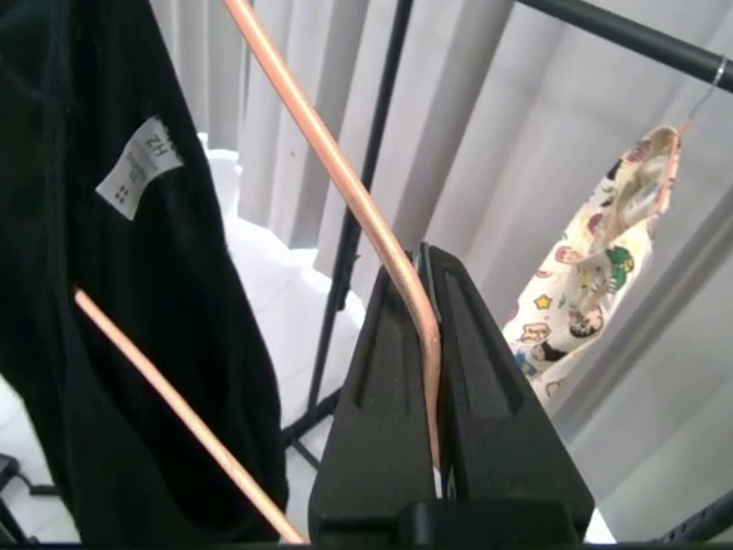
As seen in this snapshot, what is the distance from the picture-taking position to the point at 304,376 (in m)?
1.449

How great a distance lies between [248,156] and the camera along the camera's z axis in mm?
1752

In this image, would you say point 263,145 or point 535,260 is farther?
point 263,145

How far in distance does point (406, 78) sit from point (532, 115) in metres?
0.333

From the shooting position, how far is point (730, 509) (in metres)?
0.615

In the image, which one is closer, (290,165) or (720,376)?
(720,376)

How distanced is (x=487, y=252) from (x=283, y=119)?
29.73 inches

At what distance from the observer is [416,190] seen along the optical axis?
1.337m

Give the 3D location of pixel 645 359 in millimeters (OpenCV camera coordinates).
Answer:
(596, 181, 1047)

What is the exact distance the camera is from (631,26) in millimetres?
512

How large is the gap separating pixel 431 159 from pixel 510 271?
35.0 cm

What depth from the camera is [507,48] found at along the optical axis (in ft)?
3.406

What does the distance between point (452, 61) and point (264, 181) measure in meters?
0.855

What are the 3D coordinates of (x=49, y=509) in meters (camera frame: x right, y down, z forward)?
(-0.675, 0.499, 1.048)

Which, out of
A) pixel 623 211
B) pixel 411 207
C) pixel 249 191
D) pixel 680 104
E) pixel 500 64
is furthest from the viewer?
pixel 249 191

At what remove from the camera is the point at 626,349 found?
3.514 ft

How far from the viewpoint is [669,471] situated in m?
1.078

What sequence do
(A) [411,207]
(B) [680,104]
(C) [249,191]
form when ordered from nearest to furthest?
(B) [680,104]
(A) [411,207]
(C) [249,191]

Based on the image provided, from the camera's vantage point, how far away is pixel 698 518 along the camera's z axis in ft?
2.180

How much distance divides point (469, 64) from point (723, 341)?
0.775 metres

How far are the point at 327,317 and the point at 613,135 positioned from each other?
2.211ft

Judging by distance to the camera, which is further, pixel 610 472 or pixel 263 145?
pixel 263 145

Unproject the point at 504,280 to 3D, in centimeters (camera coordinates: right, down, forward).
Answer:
(34.8, 1.2, 125.4)
